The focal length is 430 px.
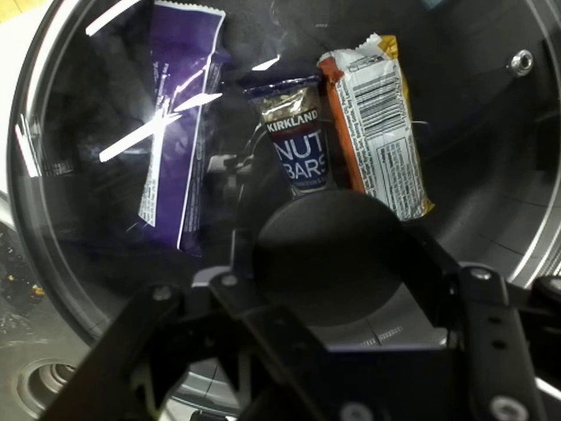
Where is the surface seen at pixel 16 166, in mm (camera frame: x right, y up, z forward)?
(-126, 21, 196)

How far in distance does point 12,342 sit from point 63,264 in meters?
0.346

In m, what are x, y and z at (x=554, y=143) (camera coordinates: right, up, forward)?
(0.142, 0.035, 0.236)

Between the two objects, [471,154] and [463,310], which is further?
[471,154]

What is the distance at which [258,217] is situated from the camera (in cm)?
28.2

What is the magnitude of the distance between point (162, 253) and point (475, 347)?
0.690 feet

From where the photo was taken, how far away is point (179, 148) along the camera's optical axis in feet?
0.795

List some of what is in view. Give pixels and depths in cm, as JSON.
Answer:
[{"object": "nut bar", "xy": [299, 140], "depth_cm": 24.6}, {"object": "purple bar", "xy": [176, 175], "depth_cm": 24.6}]

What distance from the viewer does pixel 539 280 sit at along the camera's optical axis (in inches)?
4.97

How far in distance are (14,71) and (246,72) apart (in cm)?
13.5

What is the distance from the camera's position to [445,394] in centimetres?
8.7

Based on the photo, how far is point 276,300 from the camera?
0.158m

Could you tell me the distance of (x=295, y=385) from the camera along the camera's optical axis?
0.077 meters

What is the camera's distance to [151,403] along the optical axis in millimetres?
97

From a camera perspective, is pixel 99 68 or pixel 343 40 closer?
pixel 99 68

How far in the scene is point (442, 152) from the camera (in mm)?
273

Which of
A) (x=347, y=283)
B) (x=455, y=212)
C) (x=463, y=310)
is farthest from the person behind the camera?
(x=455, y=212)

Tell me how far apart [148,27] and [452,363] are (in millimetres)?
208
